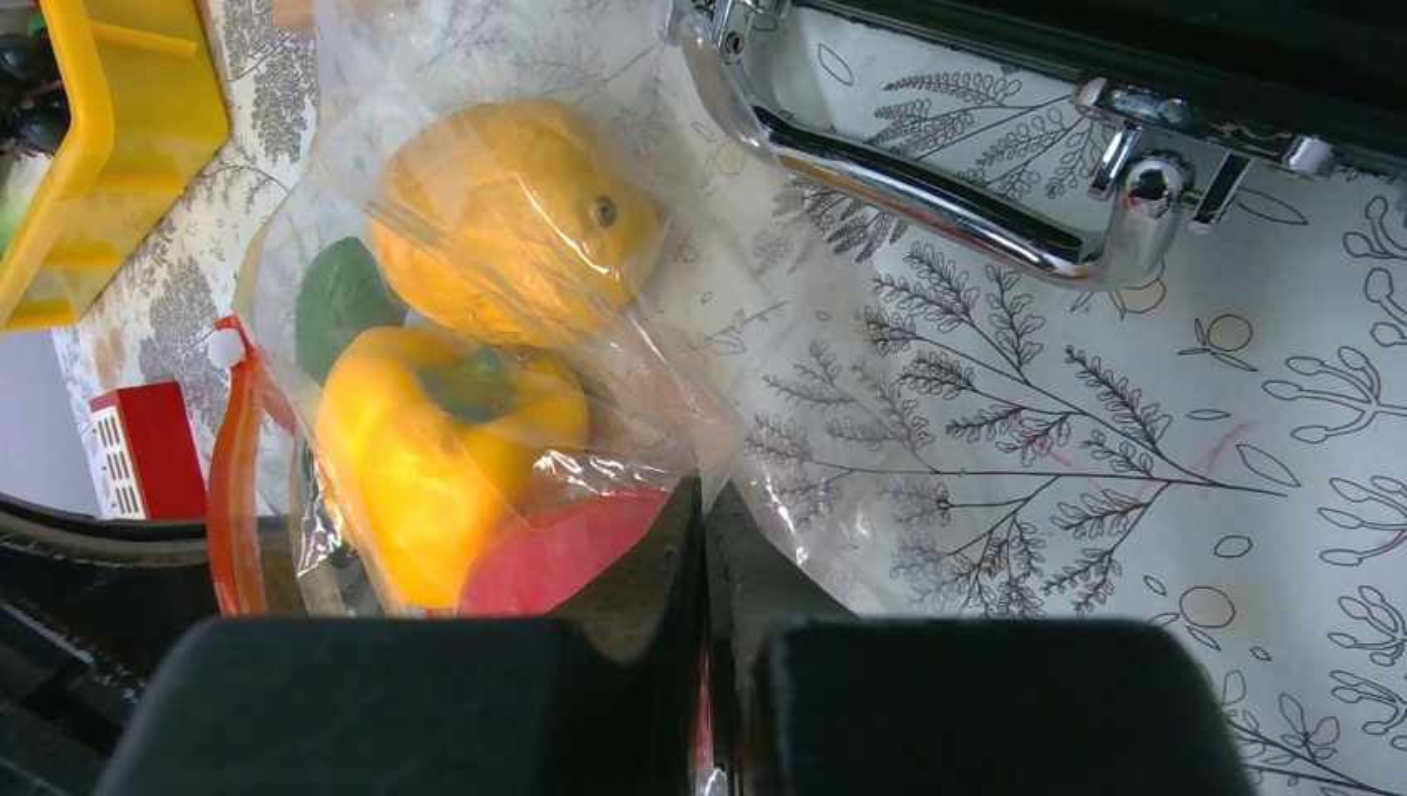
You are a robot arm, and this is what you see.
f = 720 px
- Would the pepper at x=447, y=410 survive a crop that discards the left half of the image?
- no
- If the pepper at x=447, y=410 were shoved to the right across the picture, would it head toward the middle or the edge?
- the middle
